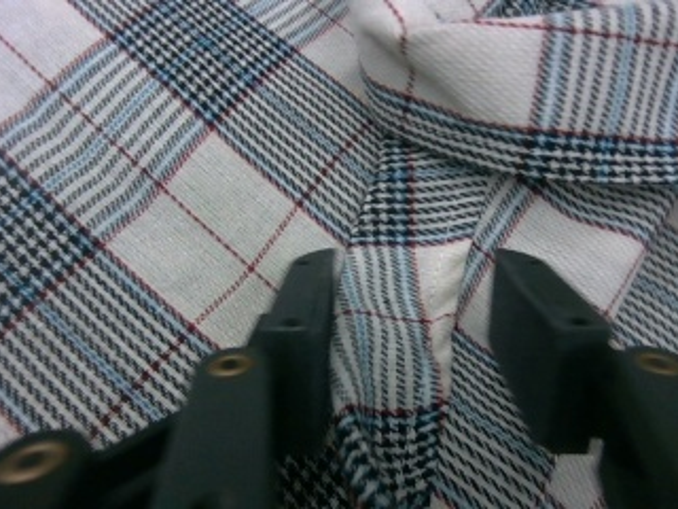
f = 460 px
Is the point at column 486, row 312 in excess of 17 centimeters from the lens?
Answer: no
The point at column 274, row 164 vs the point at column 501, row 92, which is nearer the lens?
Answer: the point at column 501, row 92
How far away does the point at column 68, row 321 sit from the point where this was shot?
Answer: 11.5 centimeters
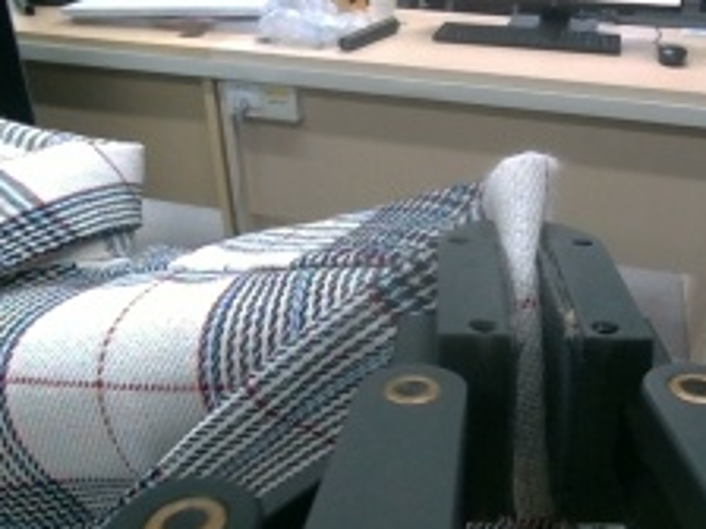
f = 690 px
Is the point at column 609, row 162 in excess of 100 centimeters from the lens?
Answer: yes
How far away does the point at column 660, row 221 sit from the point where this was shot?
Answer: 138.9 centimeters
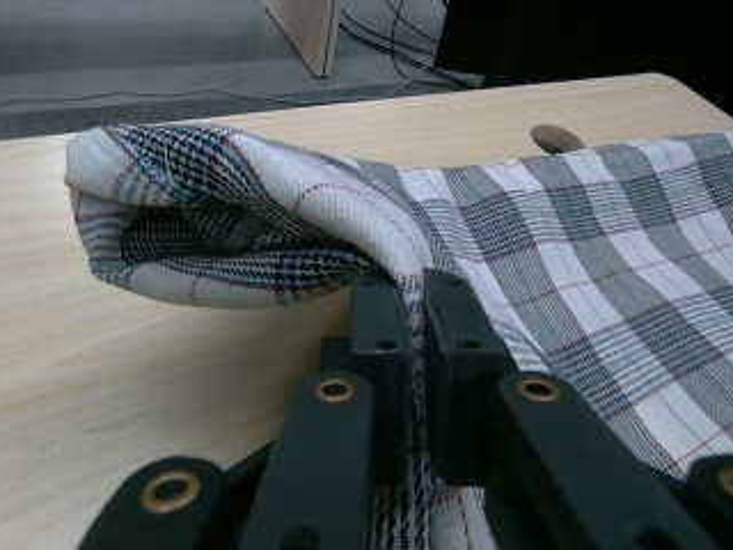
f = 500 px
Is the point at column 438, row 450 in excess of 4 centimeters from the lens?
Answer: yes
How far away does the point at column 397, row 85 sit from the point where this was shot?
Answer: 180.5 centimeters
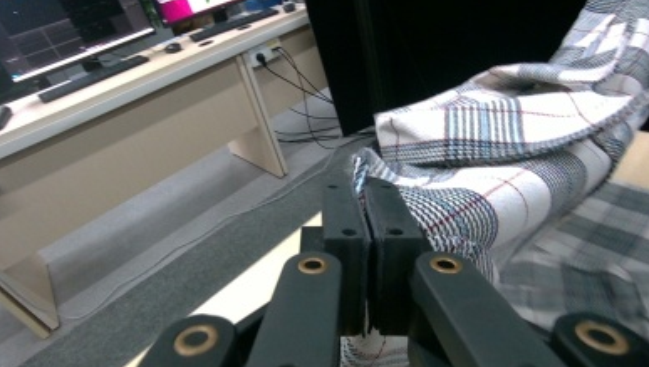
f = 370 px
Is the point at column 66, row 193 in excess of 70 centimeters from the lens?
Answer: yes
How far away does the point at column 108, row 237 sit from the point where this was shot?
Answer: 192.3 centimeters
